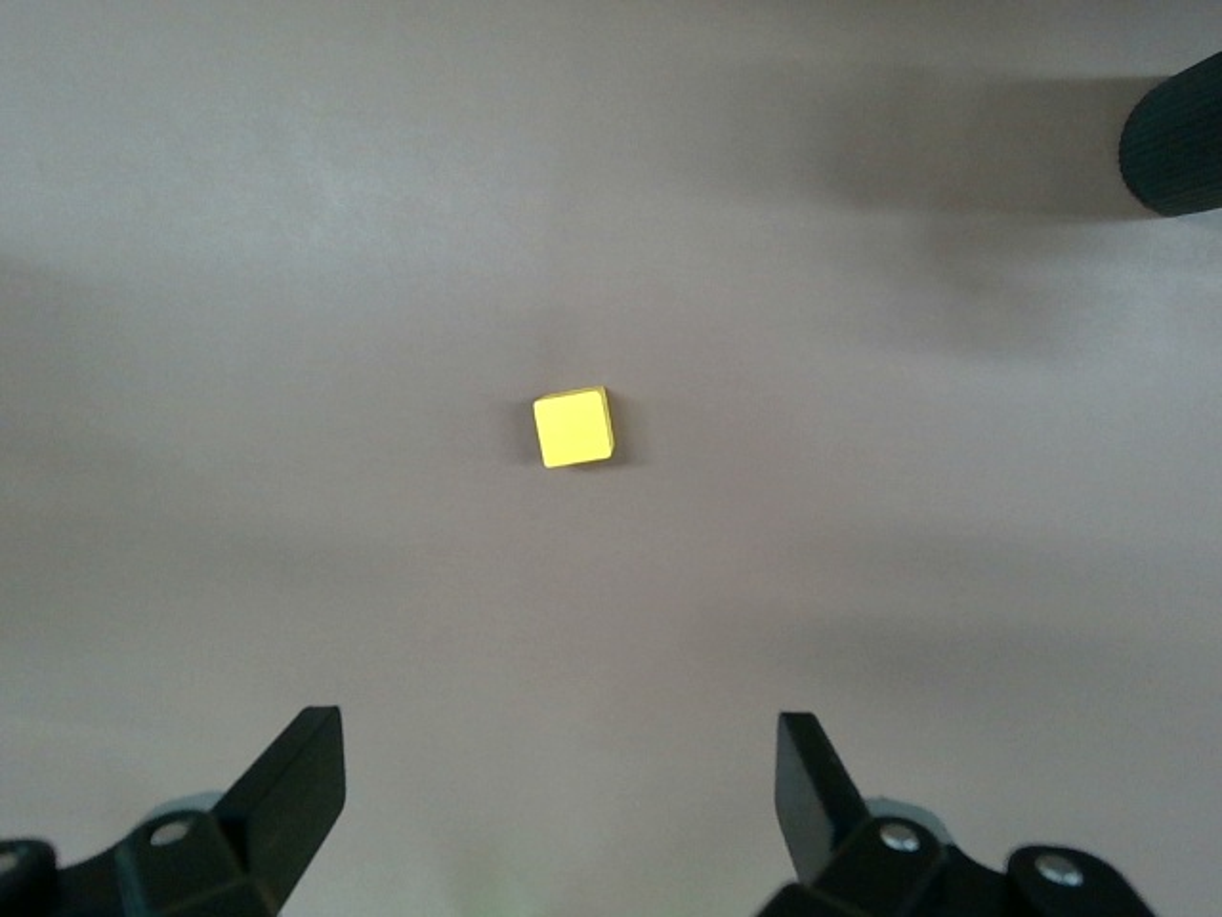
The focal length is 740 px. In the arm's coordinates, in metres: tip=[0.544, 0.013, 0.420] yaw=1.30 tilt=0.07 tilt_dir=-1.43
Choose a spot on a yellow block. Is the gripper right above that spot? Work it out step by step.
Yellow block: pixel (573, 428)
Going straight down, the gripper lands at: (631, 460)
Error right in the picture: about -0.038 m
Error up in the picture: about 0.030 m
Picture right, in the arm's axes = (cos(yaw), sin(yaw)) = (cos(1.30), sin(1.30)) = (0.267, 0.964)
Picture up, in the arm's axes = (-sin(yaw), cos(yaw)) = (-0.964, 0.267)
Move = error right * picture right + error up * picture up = -0.038 * (0.267, 0.964) + 0.030 * (-0.964, 0.267) = (-0.039, -0.029) m
New position = tip + move = (0.544, 0.013) + (-0.039, -0.029) = (0.505, -0.016) m
Length of the move = sqrt((-0.039)^2 + (-0.029)^2) = 0.049 m
Lined up (within 0.02 m)? 0.049 >= 0.02, so no
